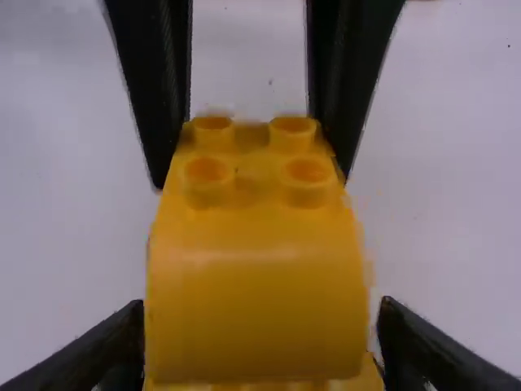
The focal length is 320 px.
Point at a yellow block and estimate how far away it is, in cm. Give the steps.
Location: (257, 292)
Edge pixels: (149, 251), (361, 251)
Size in pixels = 361 − 149 = 212 px
Actual size ≈ 3.4 cm
Distance = focal length × actual size / size in pixels = 320 × 3.4 / 212 = 5.1 cm
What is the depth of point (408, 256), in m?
0.134
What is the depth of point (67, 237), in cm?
13.5
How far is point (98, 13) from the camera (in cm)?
30.1
